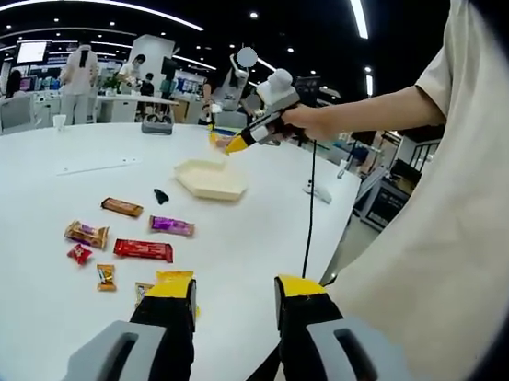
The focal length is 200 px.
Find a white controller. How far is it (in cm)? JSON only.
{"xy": [321, 191], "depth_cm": 71.0}
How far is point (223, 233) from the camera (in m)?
0.38
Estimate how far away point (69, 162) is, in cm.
43.2
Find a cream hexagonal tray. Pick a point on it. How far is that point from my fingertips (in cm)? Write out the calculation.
Where the fingertips would meet: at (228, 263), depth ≈ 12.4 cm
Cream hexagonal tray: at (209, 179), depth ≈ 57.7 cm
Ahead = object depth - fingertip depth = 57.7 - 12.4 = 45.3 cm
Right of the fingertips ≈ -6.4 cm
Down from the fingertips ≈ -7.4 cm
Total distance = √(ahead² + right² + down²) = √(45.3² + (-6.4)² + (-7.4)²) = 46.3 cm
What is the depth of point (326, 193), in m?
0.70
